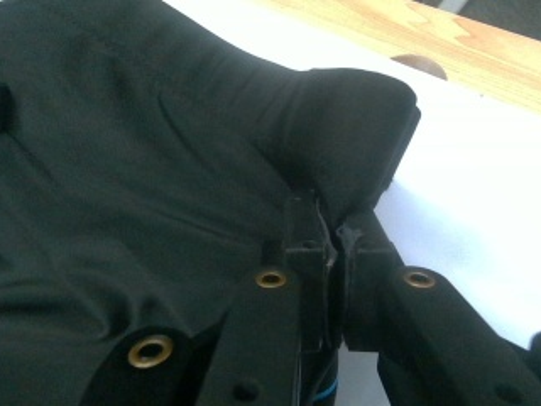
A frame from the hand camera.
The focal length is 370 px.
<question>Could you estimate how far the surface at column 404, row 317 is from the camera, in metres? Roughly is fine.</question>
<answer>0.06 metres</answer>
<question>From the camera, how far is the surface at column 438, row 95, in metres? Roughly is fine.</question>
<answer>0.23 metres</answer>
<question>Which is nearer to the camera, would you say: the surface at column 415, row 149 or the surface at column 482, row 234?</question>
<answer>the surface at column 482, row 234</answer>
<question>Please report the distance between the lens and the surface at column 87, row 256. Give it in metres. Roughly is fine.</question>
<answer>0.15 metres</answer>
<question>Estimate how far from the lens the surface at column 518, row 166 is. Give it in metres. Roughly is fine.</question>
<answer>0.20 metres</answer>
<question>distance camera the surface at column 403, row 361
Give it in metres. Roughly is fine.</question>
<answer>0.06 metres</answer>
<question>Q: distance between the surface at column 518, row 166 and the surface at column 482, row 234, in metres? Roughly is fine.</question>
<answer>0.05 metres</answer>
